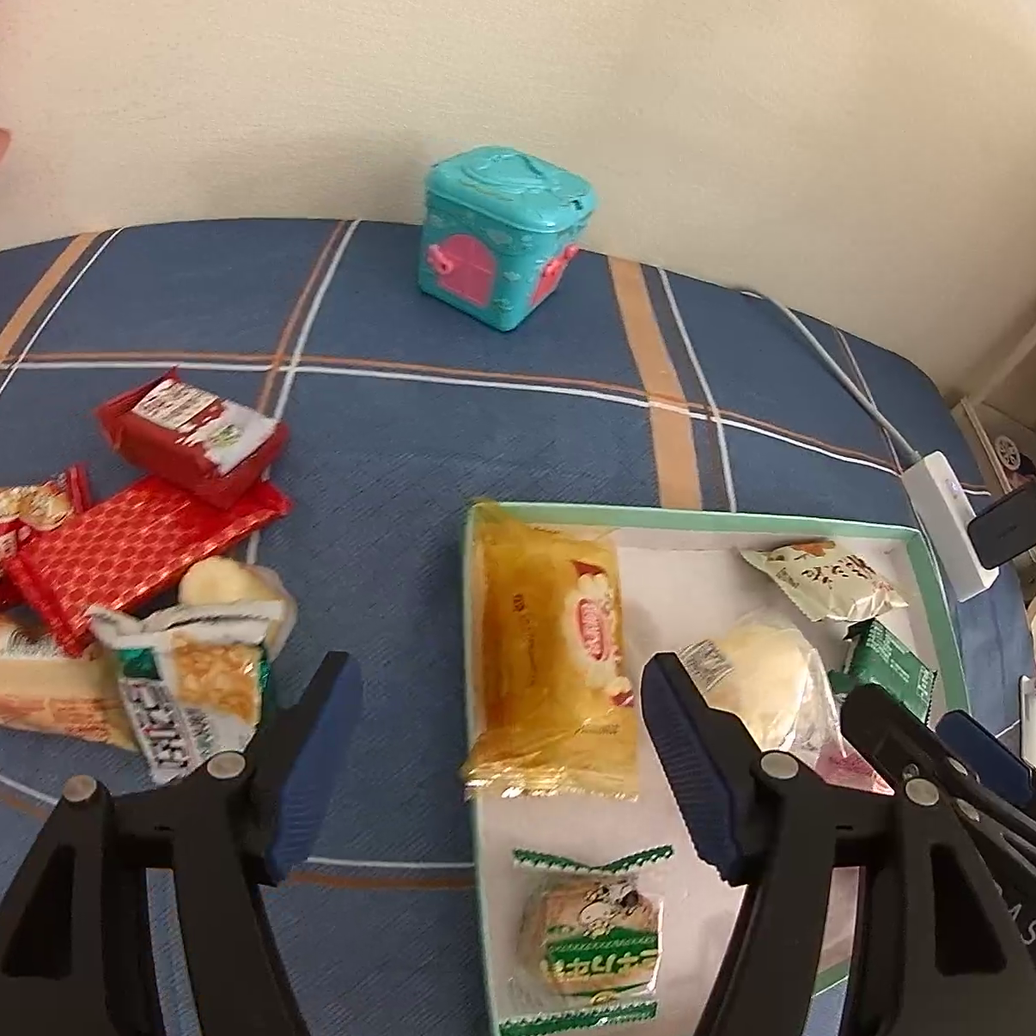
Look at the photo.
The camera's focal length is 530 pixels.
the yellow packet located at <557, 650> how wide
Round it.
Best guess: 5 cm.

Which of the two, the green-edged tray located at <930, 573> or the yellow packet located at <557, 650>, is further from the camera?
The green-edged tray is deeper.

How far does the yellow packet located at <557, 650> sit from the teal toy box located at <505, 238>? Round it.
Straight line: 20 cm.

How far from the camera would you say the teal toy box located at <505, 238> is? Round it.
Roughly 24 cm.

